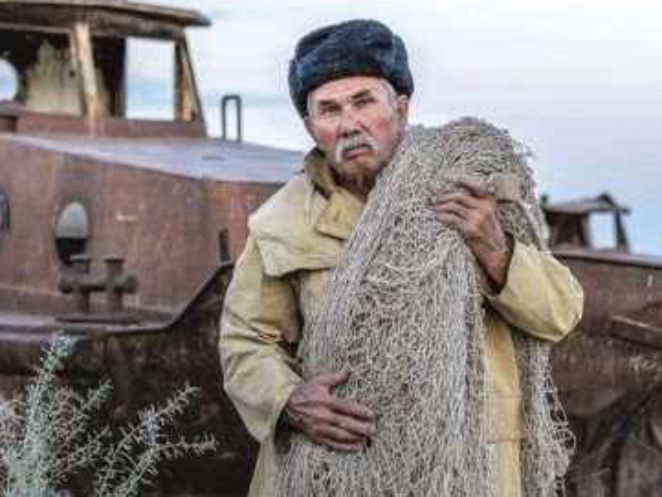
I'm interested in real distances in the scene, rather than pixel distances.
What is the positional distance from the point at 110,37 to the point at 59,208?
2157mm

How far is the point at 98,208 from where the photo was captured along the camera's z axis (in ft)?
21.6

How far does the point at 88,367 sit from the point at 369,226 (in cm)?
216

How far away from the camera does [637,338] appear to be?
544cm

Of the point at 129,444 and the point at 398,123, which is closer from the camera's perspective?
the point at 398,123

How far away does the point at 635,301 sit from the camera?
5.44 meters

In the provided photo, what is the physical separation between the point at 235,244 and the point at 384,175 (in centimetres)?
238

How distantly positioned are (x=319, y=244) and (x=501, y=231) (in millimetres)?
405

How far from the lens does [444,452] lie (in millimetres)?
3541

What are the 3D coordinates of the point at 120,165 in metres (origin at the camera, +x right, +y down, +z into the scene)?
(-0.78, -0.31, 6.53)

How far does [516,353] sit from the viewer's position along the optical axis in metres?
3.90

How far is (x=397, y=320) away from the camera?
11.7 feet

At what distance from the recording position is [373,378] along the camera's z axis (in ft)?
11.8

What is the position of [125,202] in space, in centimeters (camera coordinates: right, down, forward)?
(-75, -17, 645)

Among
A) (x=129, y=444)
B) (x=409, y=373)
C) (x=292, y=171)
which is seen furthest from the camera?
(x=292, y=171)

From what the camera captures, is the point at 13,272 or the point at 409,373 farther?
the point at 13,272

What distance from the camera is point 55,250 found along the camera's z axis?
6704mm

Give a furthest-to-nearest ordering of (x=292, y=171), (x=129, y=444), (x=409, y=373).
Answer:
(x=292, y=171), (x=129, y=444), (x=409, y=373)

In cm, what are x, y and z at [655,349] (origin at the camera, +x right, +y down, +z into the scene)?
(103, 32, 546)

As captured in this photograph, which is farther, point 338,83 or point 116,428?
point 116,428

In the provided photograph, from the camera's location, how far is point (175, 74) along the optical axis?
9.00 meters

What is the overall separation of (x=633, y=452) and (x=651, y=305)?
539 millimetres

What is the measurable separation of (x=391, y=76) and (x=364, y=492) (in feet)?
2.98
